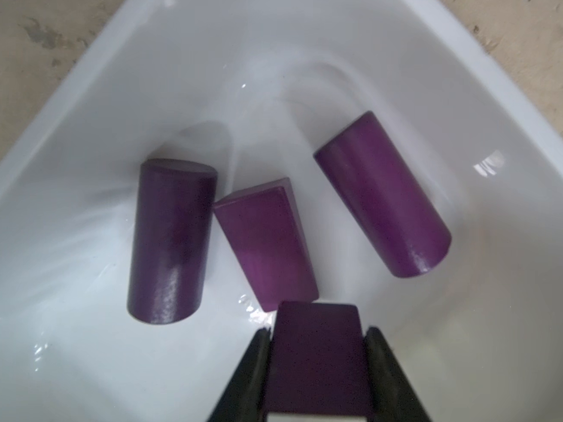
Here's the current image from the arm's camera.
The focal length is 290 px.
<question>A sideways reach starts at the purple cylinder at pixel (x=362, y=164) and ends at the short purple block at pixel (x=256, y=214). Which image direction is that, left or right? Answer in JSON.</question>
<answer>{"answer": "left"}</answer>
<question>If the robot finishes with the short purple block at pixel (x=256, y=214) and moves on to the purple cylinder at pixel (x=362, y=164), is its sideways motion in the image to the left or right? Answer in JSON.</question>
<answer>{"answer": "right"}</answer>
